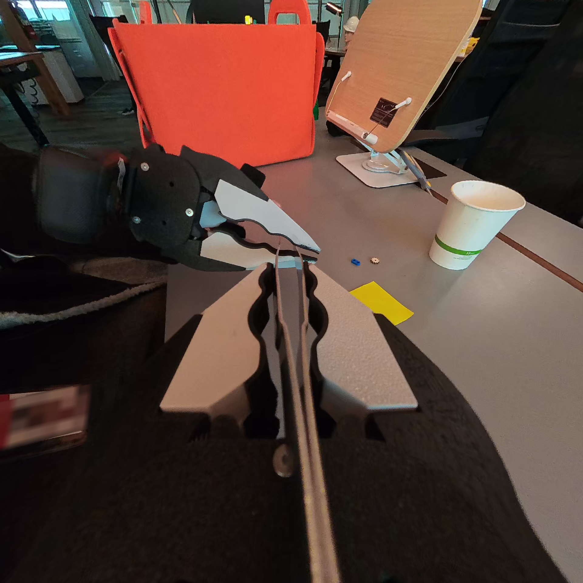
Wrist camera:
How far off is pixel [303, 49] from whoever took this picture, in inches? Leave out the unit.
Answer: 21.5
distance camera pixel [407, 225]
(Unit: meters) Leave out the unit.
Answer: 0.483
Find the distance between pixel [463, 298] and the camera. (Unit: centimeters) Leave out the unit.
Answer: 35.2
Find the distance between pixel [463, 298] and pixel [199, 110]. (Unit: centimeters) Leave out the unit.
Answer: 63.0
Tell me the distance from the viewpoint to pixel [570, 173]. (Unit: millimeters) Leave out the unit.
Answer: 690
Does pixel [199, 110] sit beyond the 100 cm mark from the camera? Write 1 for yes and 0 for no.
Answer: 0
